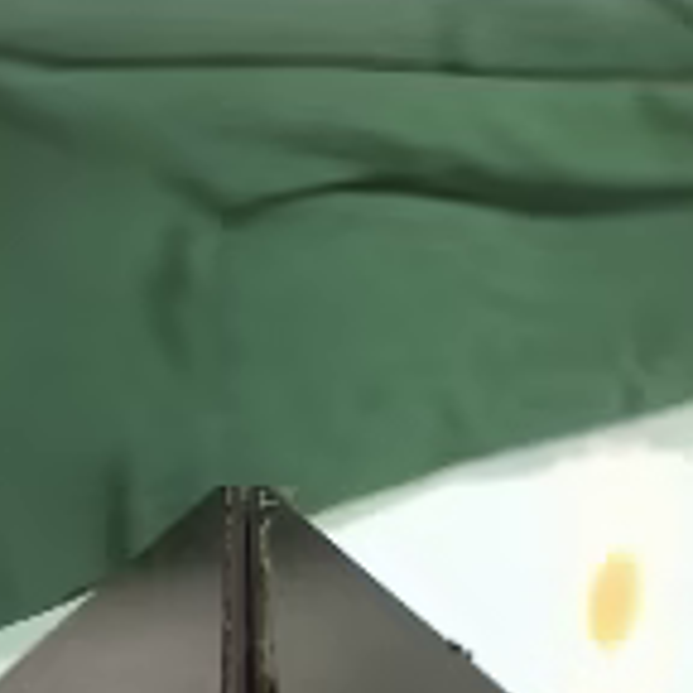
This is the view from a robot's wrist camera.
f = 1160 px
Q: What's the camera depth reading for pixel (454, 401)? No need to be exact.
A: 37 cm
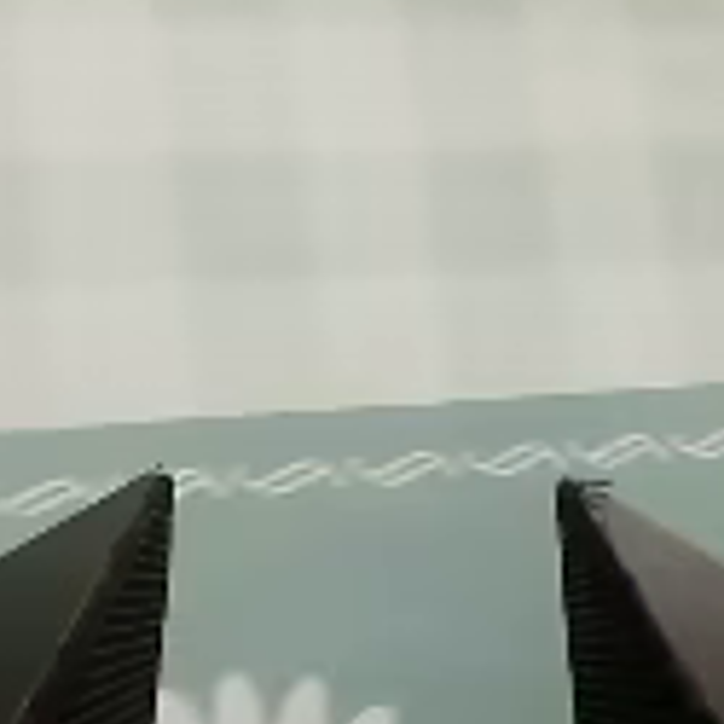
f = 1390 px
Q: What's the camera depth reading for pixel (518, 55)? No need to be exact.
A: 44 cm
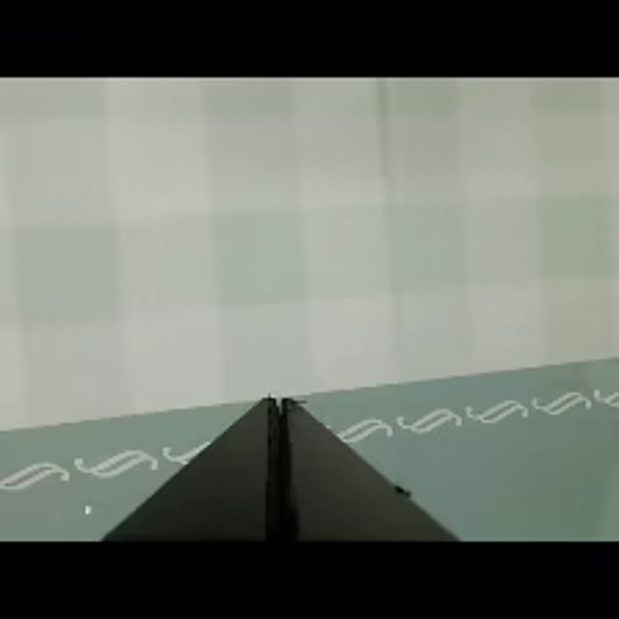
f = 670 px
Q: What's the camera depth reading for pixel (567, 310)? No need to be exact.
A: 33 cm
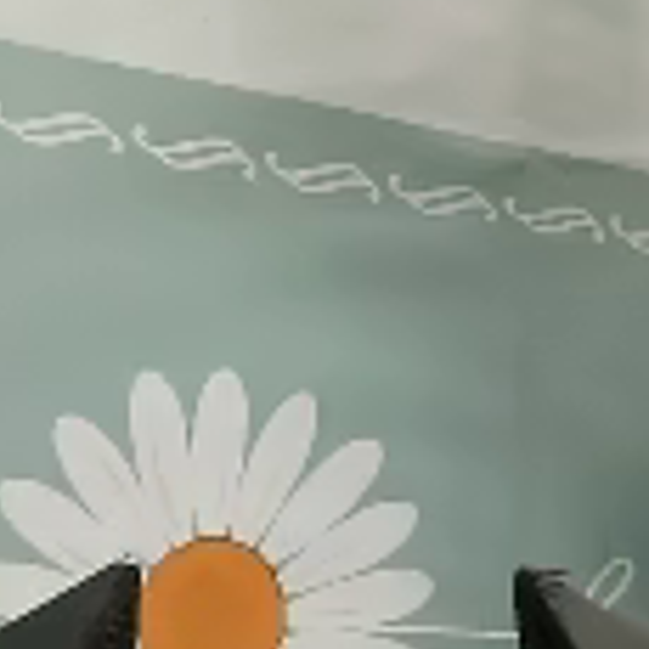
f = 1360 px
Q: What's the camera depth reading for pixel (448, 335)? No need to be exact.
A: 37 cm
